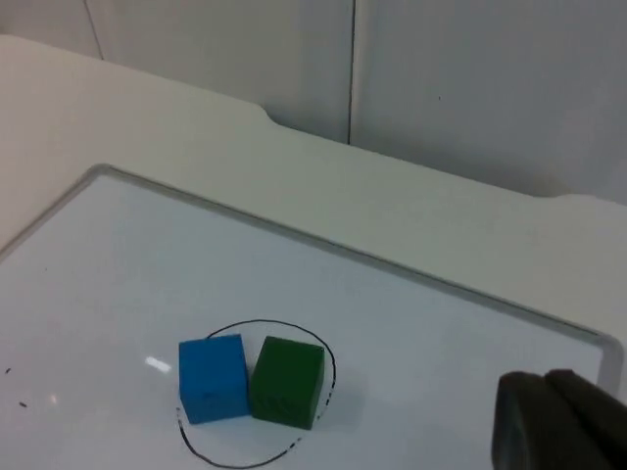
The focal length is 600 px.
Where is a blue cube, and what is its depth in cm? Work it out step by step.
Pixel: (212, 364)
Edges: (207, 339), (218, 420)
Span in pixels = √((218 − 207)² + (420 − 339)²) = 82 px
True span ≈ 6.5 cm
Distance from the camera = focal length × true span / span in pixels = 600 × 6.5 / 82 = 47.6 cm
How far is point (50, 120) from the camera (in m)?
0.764
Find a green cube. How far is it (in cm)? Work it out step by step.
Pixel: (288, 376)
Edges: (277, 422), (295, 341)
Span in pixels = √((295 − 277)² + (422 − 341)²) = 83 px
True span ≈ 6.4 cm
Distance from the camera = focal length × true span / span in pixels = 600 × 6.4 / 83 = 46.3 cm
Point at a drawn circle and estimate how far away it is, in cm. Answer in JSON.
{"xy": [201, 455], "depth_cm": 46.4}
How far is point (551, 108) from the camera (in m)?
0.622
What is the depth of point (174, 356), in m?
0.524
